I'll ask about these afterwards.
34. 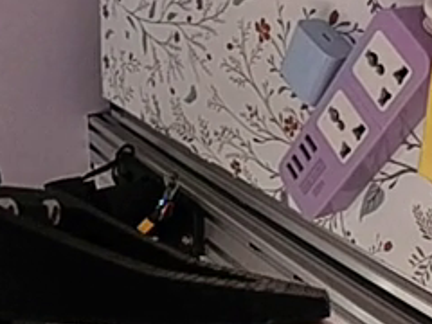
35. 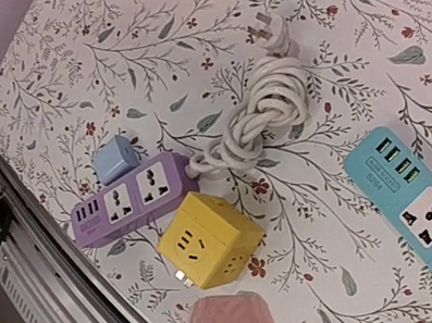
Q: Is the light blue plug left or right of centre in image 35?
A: left
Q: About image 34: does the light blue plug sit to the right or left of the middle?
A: right
